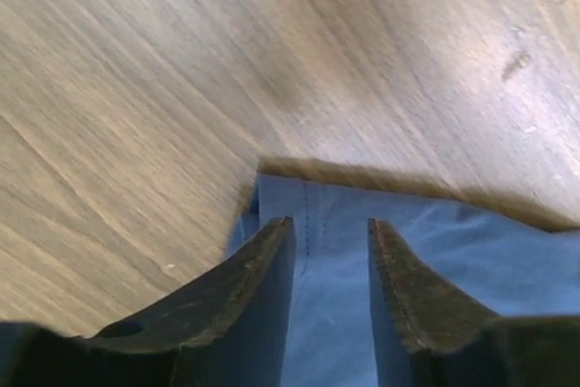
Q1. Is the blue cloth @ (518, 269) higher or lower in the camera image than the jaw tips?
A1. lower

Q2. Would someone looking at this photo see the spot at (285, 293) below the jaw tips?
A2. yes

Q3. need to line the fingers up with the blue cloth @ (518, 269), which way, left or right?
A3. right

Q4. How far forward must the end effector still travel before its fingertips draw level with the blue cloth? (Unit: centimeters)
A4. 2.4 centimetres

